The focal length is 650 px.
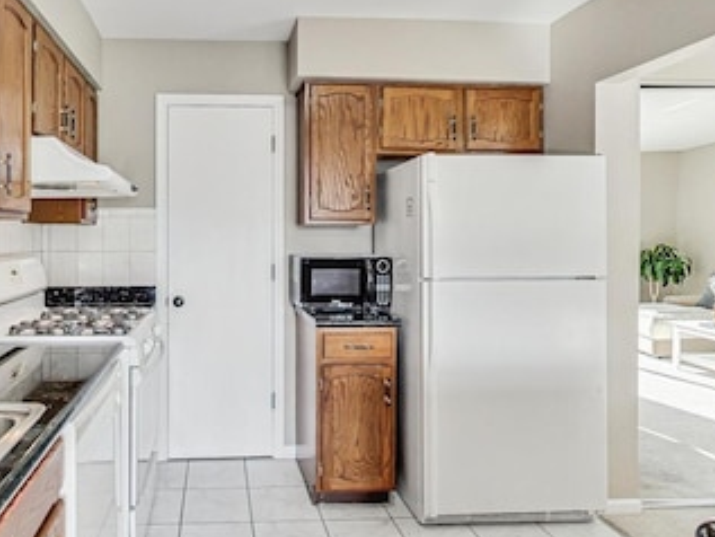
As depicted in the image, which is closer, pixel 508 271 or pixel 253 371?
pixel 508 271

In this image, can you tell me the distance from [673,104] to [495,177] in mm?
2219

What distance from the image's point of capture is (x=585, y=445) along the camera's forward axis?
3105 mm

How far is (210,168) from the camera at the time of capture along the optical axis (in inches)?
142

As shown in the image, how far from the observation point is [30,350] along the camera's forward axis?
82.2 inches

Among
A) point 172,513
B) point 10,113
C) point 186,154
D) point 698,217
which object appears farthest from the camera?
point 698,217

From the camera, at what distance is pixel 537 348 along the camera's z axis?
10.00 feet

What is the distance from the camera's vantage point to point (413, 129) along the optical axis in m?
3.58

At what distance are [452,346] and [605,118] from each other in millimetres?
1304

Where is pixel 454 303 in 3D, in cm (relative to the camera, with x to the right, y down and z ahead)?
(40, 16, 296)

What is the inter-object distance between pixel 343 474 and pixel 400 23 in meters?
2.31

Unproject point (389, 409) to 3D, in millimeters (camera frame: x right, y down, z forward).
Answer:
(130, 689, 3210)

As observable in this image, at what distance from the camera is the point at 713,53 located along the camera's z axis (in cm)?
334

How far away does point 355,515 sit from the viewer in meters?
3.06

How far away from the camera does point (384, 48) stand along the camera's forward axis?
3.44m

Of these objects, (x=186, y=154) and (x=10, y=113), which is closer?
(x=10, y=113)

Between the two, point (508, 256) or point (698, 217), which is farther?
point (698, 217)

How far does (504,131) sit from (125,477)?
8.65 feet

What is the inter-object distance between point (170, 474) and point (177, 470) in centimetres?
7

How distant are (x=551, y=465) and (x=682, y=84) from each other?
1.84 meters

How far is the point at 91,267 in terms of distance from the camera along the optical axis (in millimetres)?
3443

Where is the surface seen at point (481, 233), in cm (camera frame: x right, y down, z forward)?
(52, -15, 298)

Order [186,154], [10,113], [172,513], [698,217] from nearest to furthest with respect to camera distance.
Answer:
1. [10,113]
2. [172,513]
3. [186,154]
4. [698,217]
